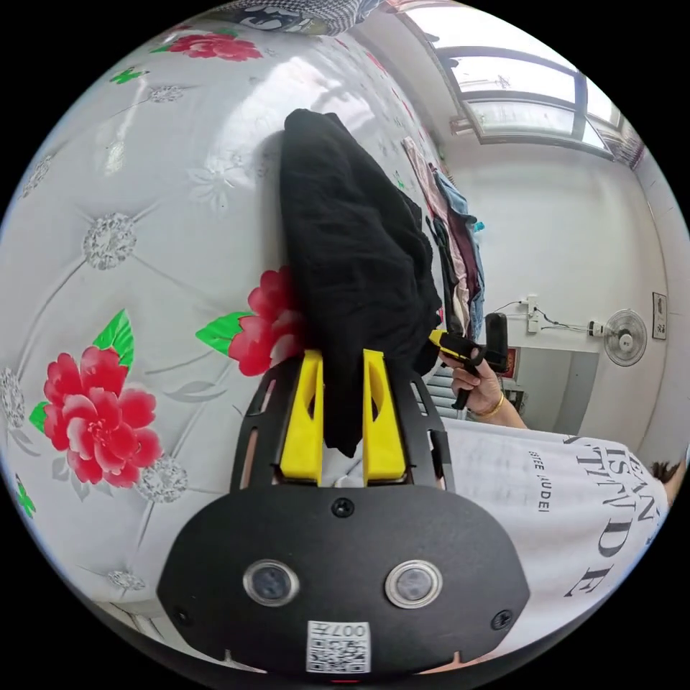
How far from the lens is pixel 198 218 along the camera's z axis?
0.253ft

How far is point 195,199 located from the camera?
73 mm

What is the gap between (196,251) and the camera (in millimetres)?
81

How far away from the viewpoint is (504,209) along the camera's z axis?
125.4 centimetres

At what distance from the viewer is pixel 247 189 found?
9.7 centimetres

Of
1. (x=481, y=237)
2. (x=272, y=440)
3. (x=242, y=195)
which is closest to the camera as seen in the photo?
(x=272, y=440)

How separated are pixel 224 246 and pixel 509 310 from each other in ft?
7.008

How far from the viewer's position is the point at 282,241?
130 mm

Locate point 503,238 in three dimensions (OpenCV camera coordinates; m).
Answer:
(1.445, -1.043, 1.364)

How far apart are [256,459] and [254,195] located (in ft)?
0.493

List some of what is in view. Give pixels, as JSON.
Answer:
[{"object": "bed", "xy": [108, 180]}, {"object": "pants", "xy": [352, 267]}]

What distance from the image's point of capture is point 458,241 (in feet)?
2.325

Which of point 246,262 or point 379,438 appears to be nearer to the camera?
point 379,438

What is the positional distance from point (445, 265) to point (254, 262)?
802 mm

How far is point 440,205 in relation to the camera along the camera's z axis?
0.626 m

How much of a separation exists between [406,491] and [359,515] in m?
0.016

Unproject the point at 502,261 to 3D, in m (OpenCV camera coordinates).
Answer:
(1.434, -0.828, 1.433)

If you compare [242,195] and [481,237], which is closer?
[242,195]
